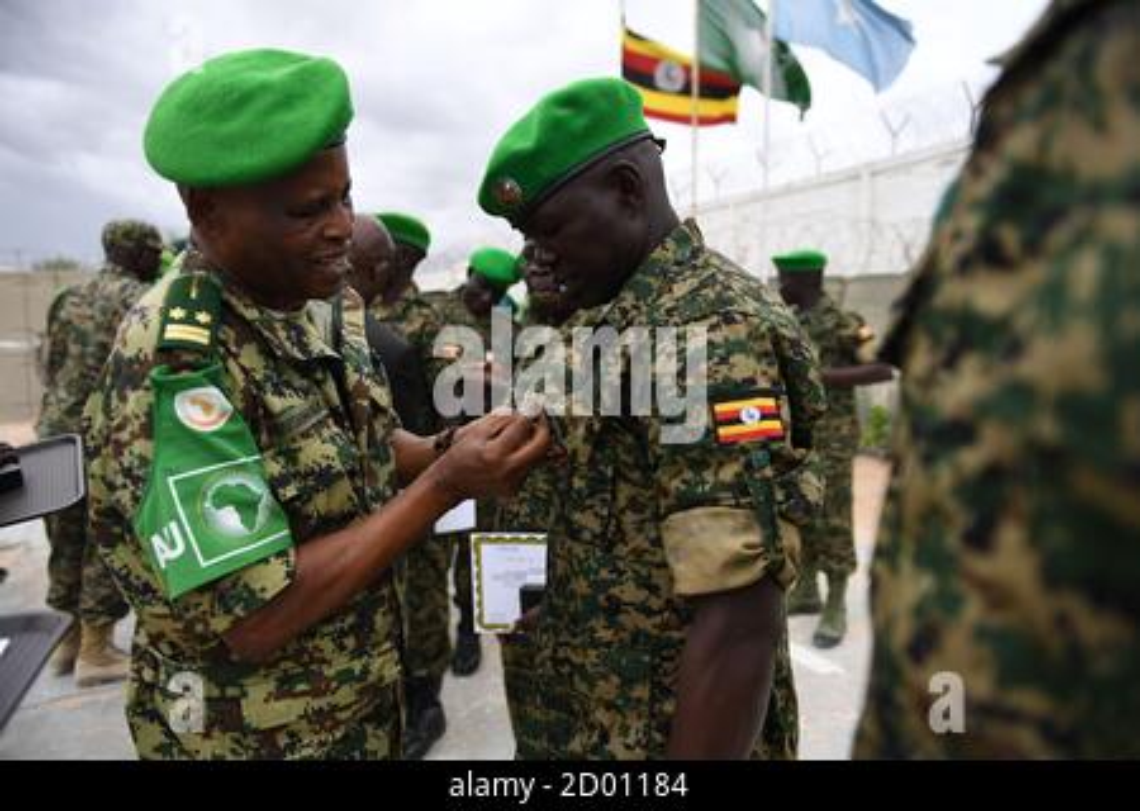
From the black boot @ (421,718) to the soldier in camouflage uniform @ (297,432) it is 46 inches.
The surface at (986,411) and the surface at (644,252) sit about 22 inches from each other.
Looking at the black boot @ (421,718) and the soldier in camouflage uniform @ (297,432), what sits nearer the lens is the soldier in camouflage uniform.
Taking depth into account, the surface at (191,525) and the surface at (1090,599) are 26 inches apart.
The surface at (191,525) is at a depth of 32 inches.
